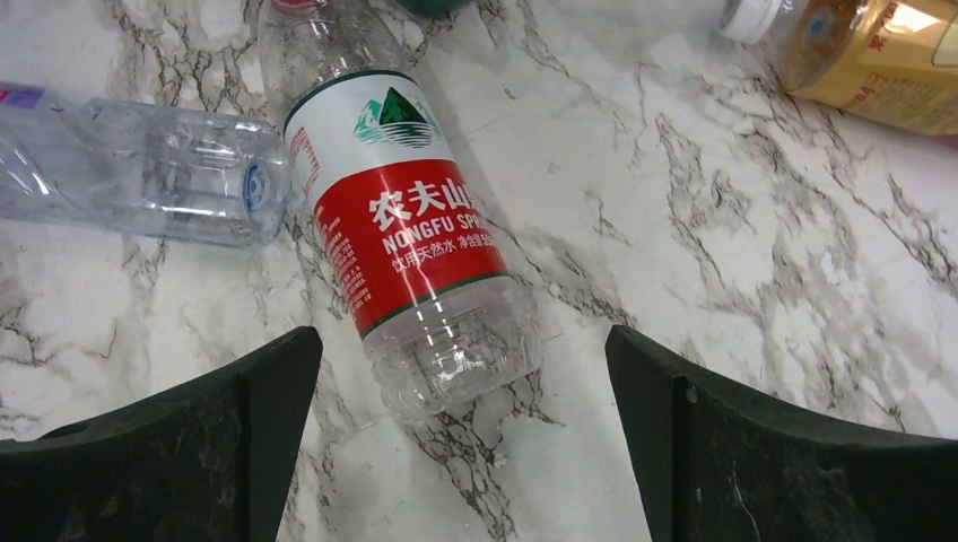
**Question:** Estimate the left/right move needed to align the gripper with the purple label.
A: 17.9 cm to the left B: 17.9 cm to the right
**Answer:** A: 17.9 cm to the left

**Question:** Along the gripper's pointing direction, would the purple label lie beyond a 5 cm advance?
A: Yes B: No
**Answer:** A: Yes

